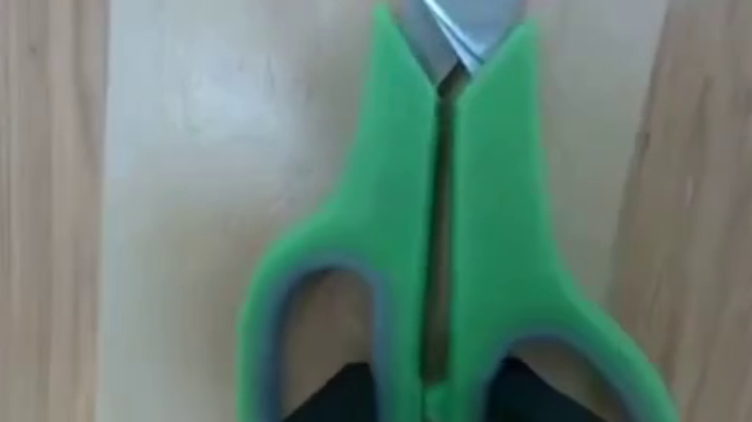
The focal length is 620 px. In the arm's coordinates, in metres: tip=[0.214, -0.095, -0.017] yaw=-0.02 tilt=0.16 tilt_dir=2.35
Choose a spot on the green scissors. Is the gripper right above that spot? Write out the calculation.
Green scissors: pixel (503, 259)
Spot straight below the gripper: (434, 392)
Error right in the image: about 0.010 m
Error up in the image: about 0.025 m
Image right, in the arm's axes = (cos(yaw), sin(yaw)) = (cos(-0.02), sin(-0.02)) = (1.000, -0.020)
Image up, in the arm's axes = (-sin(yaw), cos(yaw)) = (0.020, 1.000)
Move = error right * image right + error up * image up = 0.010 * (1.000, -0.020) + 0.025 * (0.020, 1.000) = (0.011, 0.025) m
New position = tip + move = (0.214, -0.095) + (0.011, 0.025) = (0.225, -0.070) m
Distance to move = sqrt(0.011^2 + 0.025^2) = 0.027 m
Lined up (within 0.02 m)? 0.027 >= 0.02, so no
